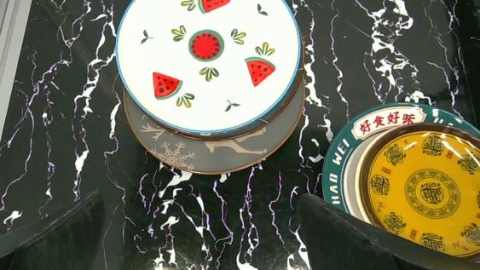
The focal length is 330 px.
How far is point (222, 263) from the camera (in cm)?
36.4
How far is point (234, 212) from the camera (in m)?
0.379
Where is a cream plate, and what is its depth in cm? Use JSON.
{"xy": [210, 47], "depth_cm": 38.2}
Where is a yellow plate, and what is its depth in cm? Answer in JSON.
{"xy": [420, 170], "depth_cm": 36.3}
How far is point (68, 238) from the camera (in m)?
0.110
